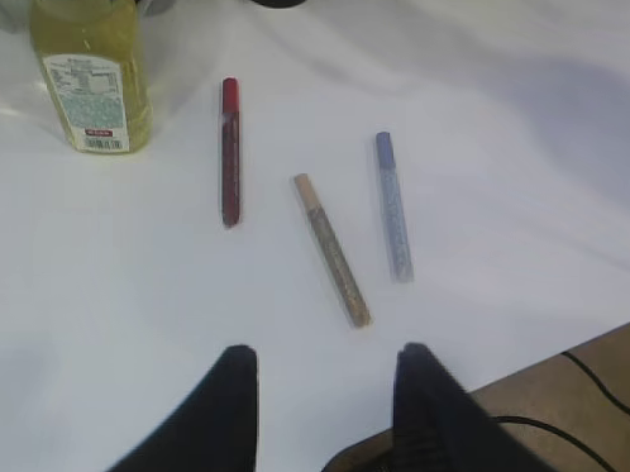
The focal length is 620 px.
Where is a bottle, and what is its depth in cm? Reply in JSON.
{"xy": [89, 55], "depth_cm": 36.9}
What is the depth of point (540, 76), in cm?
58.9
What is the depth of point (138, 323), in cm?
44.2
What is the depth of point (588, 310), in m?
0.508
